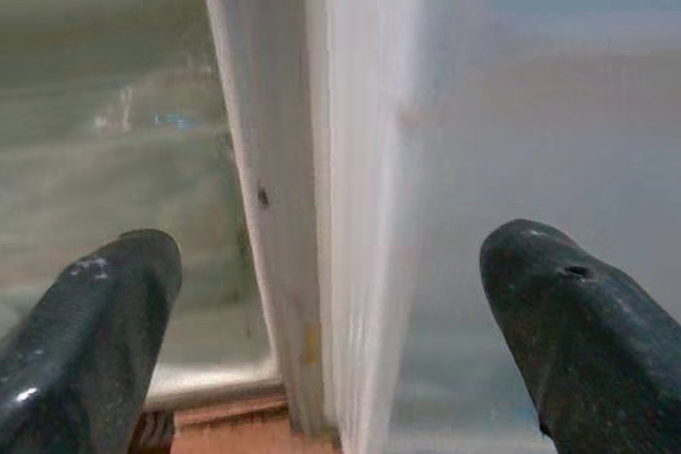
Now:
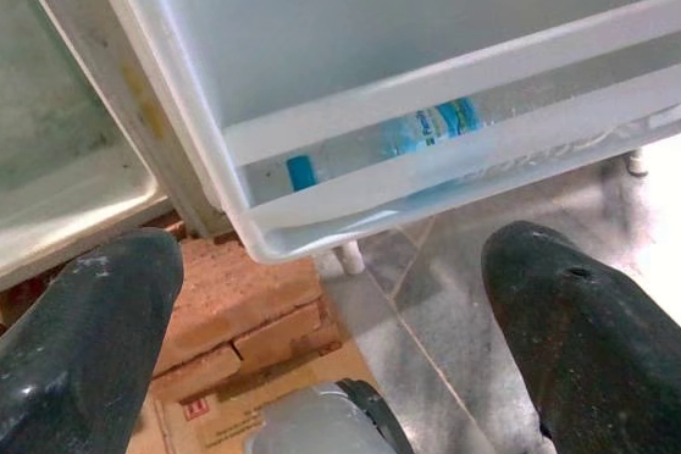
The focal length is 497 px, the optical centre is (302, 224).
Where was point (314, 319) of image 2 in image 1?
out of view
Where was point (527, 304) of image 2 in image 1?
on the gripper
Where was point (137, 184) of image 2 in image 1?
[254, 358]
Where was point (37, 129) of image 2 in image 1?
[183, 279]
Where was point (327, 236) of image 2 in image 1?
out of view
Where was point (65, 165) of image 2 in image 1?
[194, 313]
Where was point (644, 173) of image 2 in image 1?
out of view
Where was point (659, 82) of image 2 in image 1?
out of view
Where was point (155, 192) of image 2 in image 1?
[270, 374]
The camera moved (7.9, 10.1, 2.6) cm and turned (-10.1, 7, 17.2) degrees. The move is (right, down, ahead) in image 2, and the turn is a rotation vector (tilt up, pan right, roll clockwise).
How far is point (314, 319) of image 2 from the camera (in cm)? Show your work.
Match in image 1: out of view, so can't triangulate
Depth by eye ~ 54.8 cm
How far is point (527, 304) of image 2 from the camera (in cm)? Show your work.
Match in image 1: it moves with the camera, so can't triangulate
Depth by eye ~ 8.3 cm
